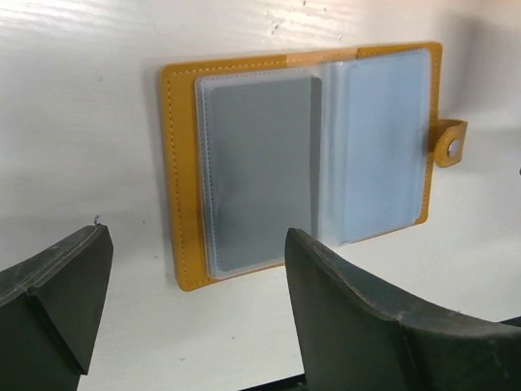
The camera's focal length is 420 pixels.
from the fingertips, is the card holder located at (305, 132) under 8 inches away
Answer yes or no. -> Yes
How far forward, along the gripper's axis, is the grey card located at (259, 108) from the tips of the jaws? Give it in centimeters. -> 6.6 centimeters
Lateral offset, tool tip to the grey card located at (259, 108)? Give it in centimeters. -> Right 2.6 centimeters
